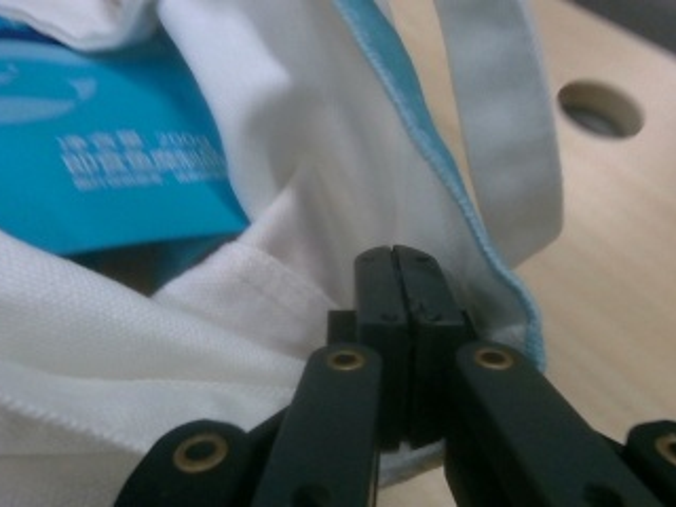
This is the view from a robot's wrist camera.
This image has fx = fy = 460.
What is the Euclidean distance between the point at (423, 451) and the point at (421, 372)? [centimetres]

1.5

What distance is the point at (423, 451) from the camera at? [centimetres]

8.0

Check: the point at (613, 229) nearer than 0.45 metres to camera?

yes

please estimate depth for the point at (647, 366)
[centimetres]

19.2

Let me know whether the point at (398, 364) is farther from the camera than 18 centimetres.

no

